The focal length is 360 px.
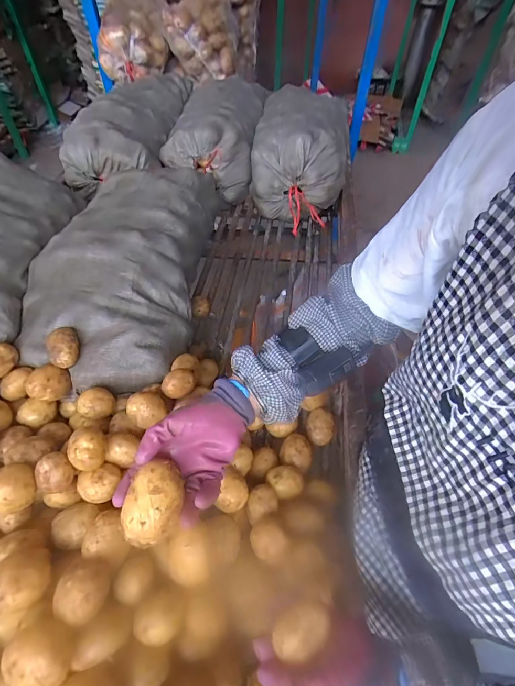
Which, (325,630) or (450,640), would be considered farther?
(325,630)

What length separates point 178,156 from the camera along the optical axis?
1122 mm

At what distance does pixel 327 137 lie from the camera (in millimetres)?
1061

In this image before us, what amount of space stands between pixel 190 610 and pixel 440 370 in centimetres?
44.7

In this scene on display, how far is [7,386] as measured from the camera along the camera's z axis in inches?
25.26

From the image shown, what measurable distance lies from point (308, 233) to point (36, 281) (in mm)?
768

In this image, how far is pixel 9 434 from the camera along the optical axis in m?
0.58

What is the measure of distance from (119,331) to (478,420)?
22.51 inches

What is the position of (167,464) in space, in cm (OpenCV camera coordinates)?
(-9.2, 12.5, 36.5)

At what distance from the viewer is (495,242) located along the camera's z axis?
0.778 ft

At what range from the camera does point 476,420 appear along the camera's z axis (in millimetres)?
249

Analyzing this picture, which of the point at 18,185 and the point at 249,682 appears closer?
the point at 249,682

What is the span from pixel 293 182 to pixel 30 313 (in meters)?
0.79

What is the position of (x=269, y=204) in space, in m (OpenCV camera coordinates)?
(0.037, -0.439, 1.128)

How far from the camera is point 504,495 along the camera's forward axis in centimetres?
23.8

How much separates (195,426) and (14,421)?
0.45 metres

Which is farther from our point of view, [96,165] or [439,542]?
[96,165]

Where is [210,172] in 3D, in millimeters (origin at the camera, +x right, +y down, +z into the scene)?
(-145, -522, 1087)

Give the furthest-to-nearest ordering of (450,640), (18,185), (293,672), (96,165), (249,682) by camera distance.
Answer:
(96,165) → (18,185) → (249,682) → (293,672) → (450,640)

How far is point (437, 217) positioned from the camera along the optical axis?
27.9 centimetres

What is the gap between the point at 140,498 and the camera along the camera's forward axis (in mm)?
344

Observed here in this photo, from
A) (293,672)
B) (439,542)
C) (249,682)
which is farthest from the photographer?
(249,682)

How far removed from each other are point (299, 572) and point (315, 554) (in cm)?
3.3
